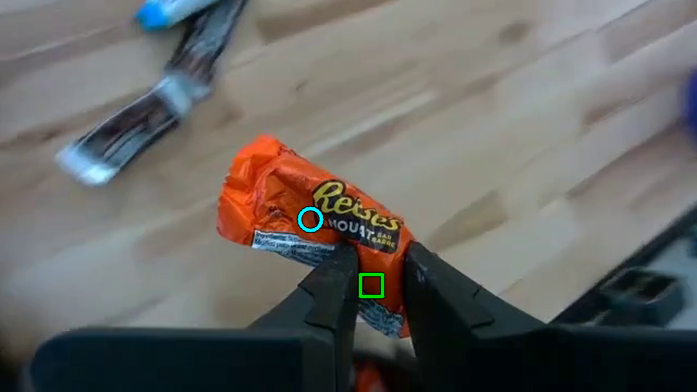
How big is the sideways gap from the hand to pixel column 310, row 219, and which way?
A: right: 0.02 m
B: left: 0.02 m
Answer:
B: left: 0.02 m
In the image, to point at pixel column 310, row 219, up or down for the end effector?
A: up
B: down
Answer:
A: up
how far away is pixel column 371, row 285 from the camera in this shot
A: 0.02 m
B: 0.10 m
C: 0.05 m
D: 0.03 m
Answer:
B: 0.10 m
